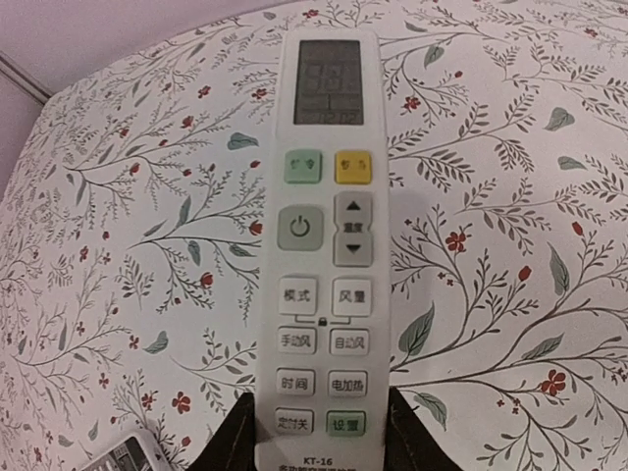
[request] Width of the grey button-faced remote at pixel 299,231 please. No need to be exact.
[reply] Around 1 centimeter, I'd say.
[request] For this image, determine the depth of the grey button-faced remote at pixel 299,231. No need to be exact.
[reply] Looks like 9 centimeters.
